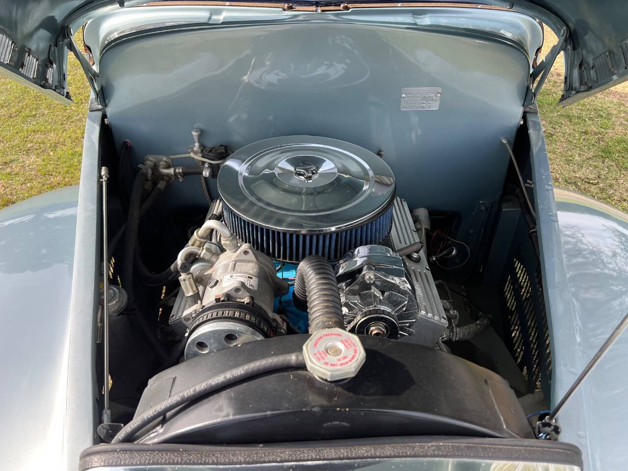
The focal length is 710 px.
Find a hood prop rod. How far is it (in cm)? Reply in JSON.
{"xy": [106, 417], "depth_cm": 115.2}
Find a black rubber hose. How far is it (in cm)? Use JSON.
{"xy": [207, 389], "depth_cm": 102.4}
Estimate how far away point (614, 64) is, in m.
1.449
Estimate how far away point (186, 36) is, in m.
1.596
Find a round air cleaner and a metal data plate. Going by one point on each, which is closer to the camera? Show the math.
Round air cleaner: at (306, 197), depth: about 144.3 cm
Metal data plate: at (421, 98), depth: about 170.2 cm
Comparison: 144.3 < 170.2
Closer to the camera: round air cleaner
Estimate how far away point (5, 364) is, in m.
1.371
